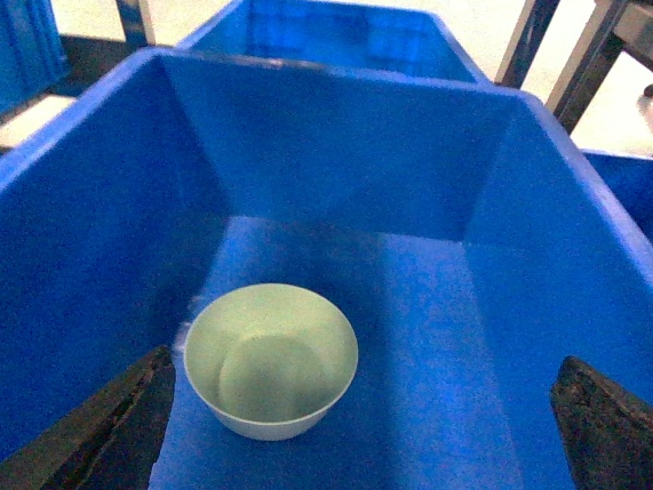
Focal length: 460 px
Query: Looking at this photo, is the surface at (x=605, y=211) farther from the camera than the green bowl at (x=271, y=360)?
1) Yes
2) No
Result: 2) No
